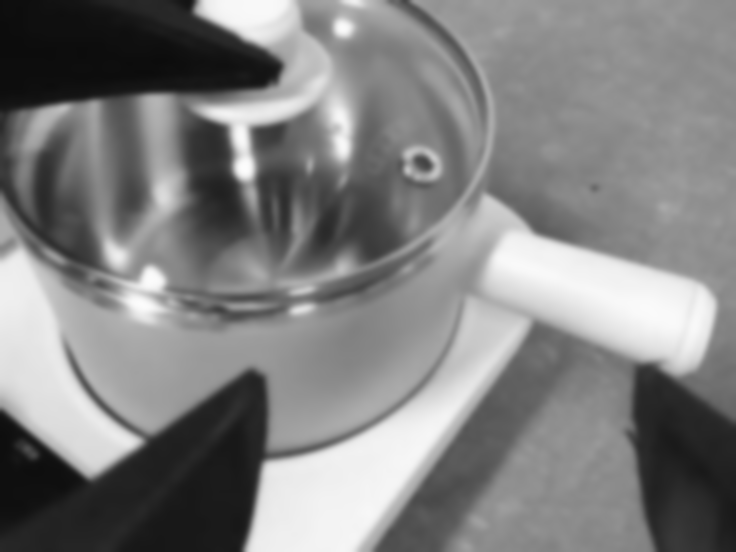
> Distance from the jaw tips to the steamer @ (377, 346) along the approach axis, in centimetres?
About 13.5 cm, forward only.
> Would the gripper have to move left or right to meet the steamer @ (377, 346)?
Hmm, left.
